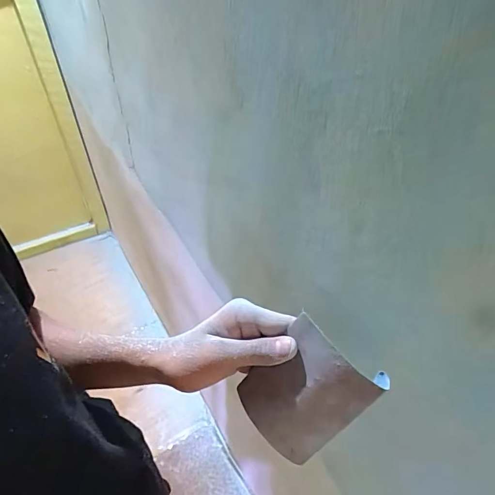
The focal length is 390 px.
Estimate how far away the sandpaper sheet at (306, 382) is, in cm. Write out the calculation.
Opposite edges: (341, 354), (265, 439)
Actual size ≈ 8.8 cm
Size in pixels = sqrt((341 - 265)^2 + (439 - 354)^2) = 114 px
Depth = focal length * actual size / size in pixels = 390 * 8.8 / 114 = 30.1 cm
